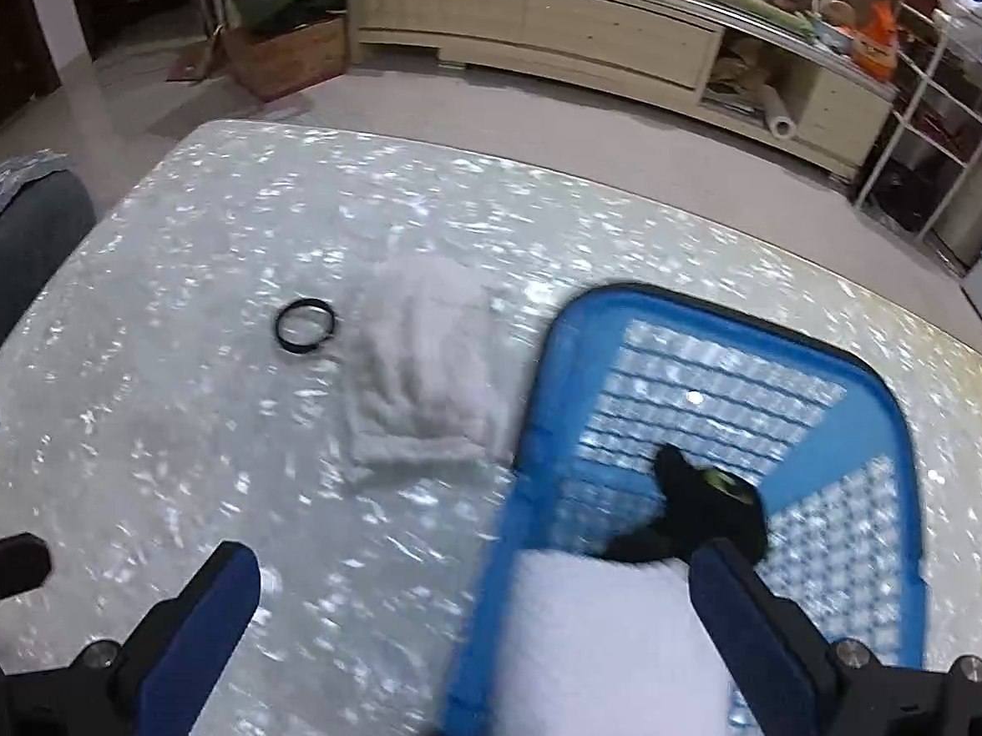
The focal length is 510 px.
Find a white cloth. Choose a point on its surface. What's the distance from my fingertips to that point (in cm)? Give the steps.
Where the fingertips would meet: pixel (480, 536), depth: about 12.9 cm
White cloth: pixel (419, 387), depth: about 29.6 cm
Ahead = object depth - fingertip depth = 29.6 - 12.9 = 16.7 cm
Right of the fingertips: about -3.4 cm
Down from the fingertips: about -4.1 cm
Distance = sqrt(ahead^2 + right^2 + down^2) = sqrt(16.7^2 + (-3.4)^2 + (-4.1)^2) = 17.5 cm
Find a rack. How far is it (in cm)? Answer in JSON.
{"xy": [878, 168], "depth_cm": 109.7}
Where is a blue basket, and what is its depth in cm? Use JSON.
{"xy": [637, 368], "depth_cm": 22.5}
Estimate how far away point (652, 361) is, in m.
0.220
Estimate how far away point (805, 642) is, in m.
0.066
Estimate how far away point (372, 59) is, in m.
1.456
